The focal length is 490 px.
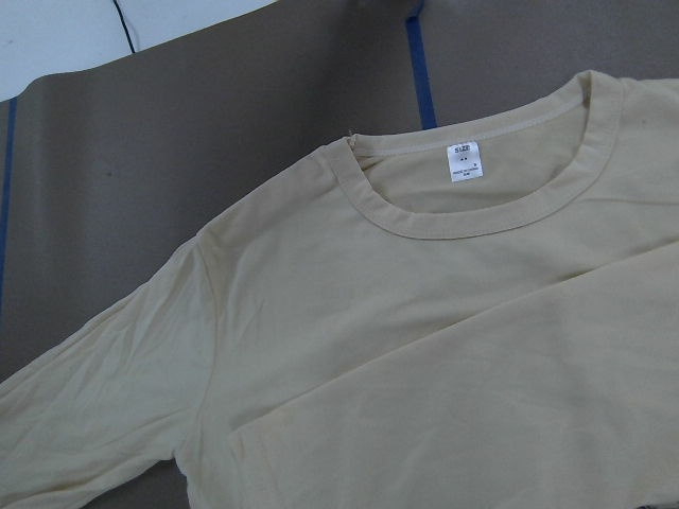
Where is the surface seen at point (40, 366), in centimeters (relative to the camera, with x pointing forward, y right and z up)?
(39.7, -24.3, -9.2)

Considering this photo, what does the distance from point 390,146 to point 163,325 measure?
8.50 inches

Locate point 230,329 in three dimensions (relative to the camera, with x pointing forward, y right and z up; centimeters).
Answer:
(35.5, -8.0, -5.5)

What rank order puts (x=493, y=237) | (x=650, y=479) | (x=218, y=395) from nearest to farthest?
(x=650, y=479) < (x=493, y=237) < (x=218, y=395)

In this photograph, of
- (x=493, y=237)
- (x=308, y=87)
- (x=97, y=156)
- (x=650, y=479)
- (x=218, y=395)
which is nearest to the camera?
(x=650, y=479)

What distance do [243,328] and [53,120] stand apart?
0.292 metres

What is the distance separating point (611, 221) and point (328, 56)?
9.34 inches

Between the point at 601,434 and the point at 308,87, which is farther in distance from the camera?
the point at 308,87

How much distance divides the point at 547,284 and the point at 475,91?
142 mm

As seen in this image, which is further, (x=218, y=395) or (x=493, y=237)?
(x=218, y=395)

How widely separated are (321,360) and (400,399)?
58 mm

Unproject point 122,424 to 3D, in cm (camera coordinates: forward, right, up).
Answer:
(36.3, -16.2, -12.7)

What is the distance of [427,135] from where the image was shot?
344 mm

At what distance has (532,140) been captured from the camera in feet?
1.054

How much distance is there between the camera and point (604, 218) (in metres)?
0.296

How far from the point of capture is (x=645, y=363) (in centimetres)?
26.9

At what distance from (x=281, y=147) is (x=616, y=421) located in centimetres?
28.5

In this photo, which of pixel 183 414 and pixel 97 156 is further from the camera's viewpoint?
pixel 97 156

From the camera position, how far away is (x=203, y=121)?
0.408 m

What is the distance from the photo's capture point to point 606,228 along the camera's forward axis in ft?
0.966

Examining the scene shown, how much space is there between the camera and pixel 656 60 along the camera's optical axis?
309mm

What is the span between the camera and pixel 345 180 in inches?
13.90

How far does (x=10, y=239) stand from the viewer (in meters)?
0.445
